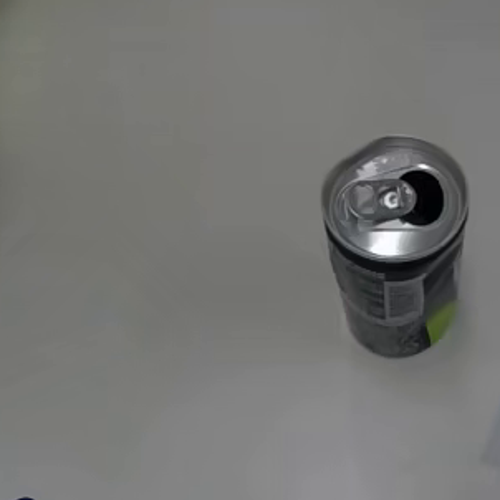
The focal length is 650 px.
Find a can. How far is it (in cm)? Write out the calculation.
Pixel: (393, 224)
Opposite edges: (330, 246), (461, 246)
Size in the image = 461 − 330 = 131 px
True size ≈ 4.7 cm
Depth = focal length × true size ÷ size in the image = 650 × 4.7 ÷ 131 = 23.3 cm
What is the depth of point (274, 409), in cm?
31.7
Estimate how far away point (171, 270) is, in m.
0.356
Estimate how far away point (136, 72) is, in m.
0.416
